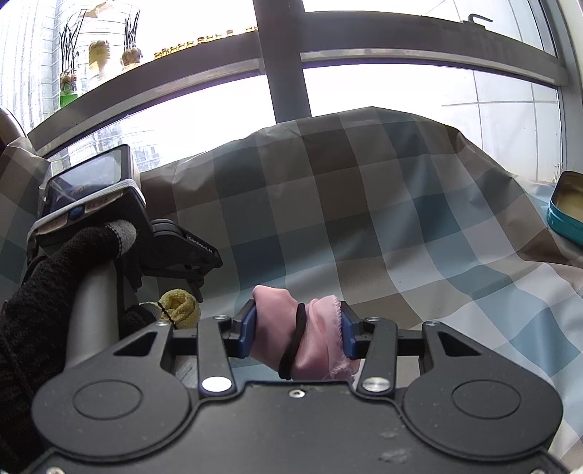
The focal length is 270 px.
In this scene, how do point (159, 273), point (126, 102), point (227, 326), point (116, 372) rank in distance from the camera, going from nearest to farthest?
point (116, 372)
point (227, 326)
point (159, 273)
point (126, 102)

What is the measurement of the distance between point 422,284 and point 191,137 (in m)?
0.564

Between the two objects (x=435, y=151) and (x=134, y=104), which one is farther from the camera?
(x=134, y=104)

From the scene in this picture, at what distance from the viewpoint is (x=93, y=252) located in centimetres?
11.6

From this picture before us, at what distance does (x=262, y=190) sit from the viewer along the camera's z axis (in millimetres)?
352

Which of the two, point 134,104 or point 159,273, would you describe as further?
point 134,104

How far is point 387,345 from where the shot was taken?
7.3 cm

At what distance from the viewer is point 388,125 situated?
37.7cm

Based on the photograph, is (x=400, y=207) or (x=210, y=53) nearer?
(x=400, y=207)

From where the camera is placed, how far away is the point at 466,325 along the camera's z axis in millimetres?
215

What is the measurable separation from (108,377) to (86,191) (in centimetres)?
14.4

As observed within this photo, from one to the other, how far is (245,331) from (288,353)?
0.080 feet

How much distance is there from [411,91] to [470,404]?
78.1 centimetres

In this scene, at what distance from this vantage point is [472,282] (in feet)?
0.884

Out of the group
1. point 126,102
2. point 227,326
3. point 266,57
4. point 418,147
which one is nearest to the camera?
point 227,326

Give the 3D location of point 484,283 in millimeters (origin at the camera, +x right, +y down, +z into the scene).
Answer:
(212, 51, 258)

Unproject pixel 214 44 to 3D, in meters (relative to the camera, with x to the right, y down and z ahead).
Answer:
(-0.176, -0.405, 0.439)

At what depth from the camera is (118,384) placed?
48mm

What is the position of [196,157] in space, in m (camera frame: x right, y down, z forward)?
(-0.150, -0.120, 0.367)

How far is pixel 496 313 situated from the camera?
0.211 meters

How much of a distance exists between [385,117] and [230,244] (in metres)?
0.299

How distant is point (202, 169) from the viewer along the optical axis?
352 millimetres

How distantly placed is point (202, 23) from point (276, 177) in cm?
49.0
